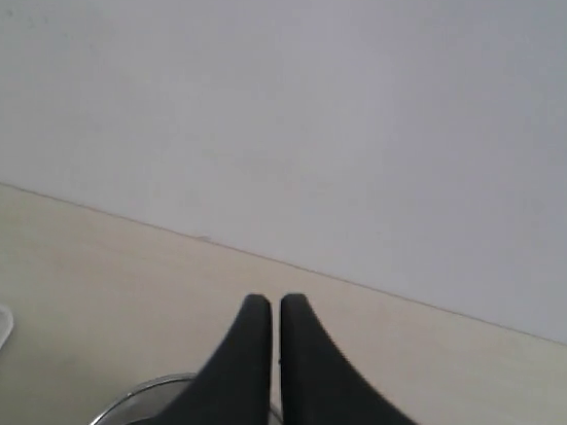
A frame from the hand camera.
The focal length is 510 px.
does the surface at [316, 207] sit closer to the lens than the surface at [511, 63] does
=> No.
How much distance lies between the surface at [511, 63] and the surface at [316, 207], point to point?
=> 0.268 m
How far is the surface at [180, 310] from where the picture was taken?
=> The depth is 0.634 m.
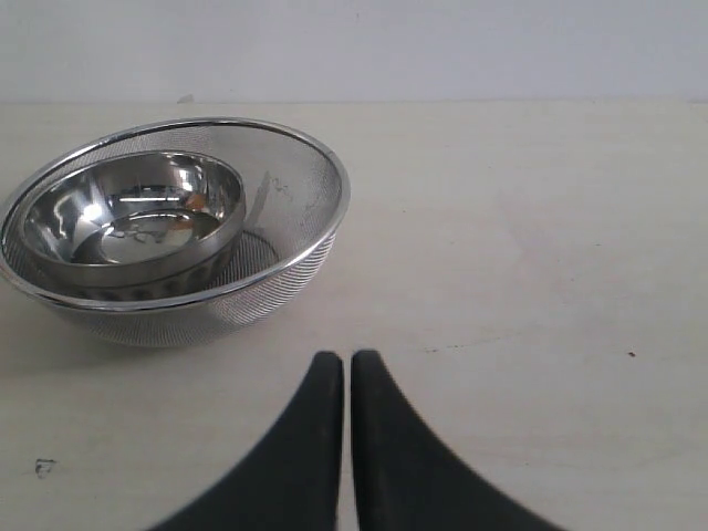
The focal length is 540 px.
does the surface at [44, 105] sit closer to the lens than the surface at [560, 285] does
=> No.
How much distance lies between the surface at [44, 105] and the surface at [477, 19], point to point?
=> 0.521 m
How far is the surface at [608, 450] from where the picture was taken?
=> The depth is 0.288 m.
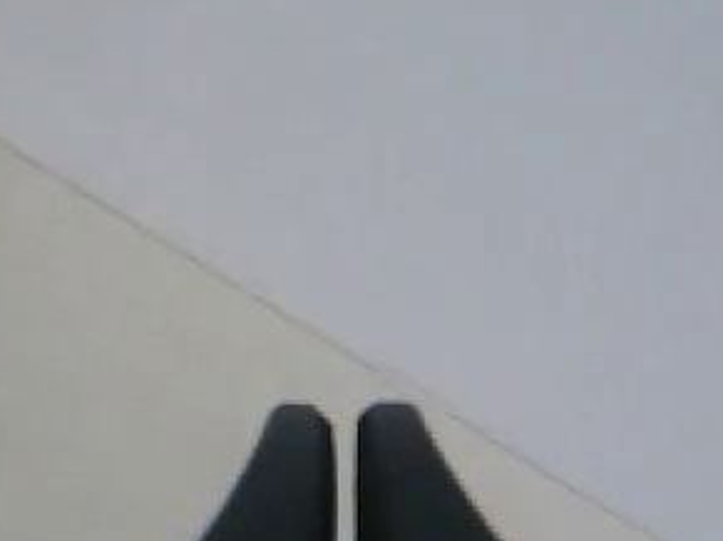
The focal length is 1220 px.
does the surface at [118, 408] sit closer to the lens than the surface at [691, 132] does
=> No.
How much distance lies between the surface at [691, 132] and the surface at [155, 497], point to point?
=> 0.302 m
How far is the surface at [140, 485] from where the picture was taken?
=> The depth is 0.598 m.
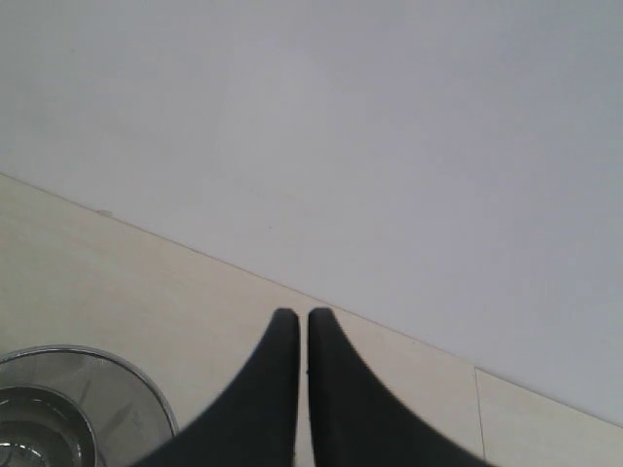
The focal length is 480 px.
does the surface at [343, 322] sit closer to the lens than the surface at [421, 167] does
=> No.
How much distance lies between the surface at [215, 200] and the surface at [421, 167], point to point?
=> 0.260 m
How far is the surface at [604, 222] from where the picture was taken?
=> The depth is 0.536 m.
